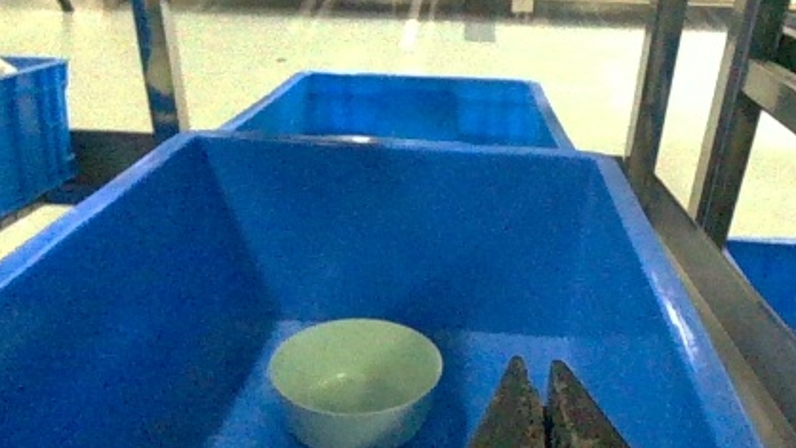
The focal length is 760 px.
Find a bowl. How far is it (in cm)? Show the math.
Position in the image: (357, 380)
Edges: (275, 387), (433, 387)
Span in the image = 433 - 275 = 158 px
Actual span ≈ 10.9 cm
Distance = focal length · actual span / span in the image = 760 · 10.9 / 158 = 52.4 cm
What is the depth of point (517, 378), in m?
0.096
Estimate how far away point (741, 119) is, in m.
0.969
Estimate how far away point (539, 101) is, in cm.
91.8
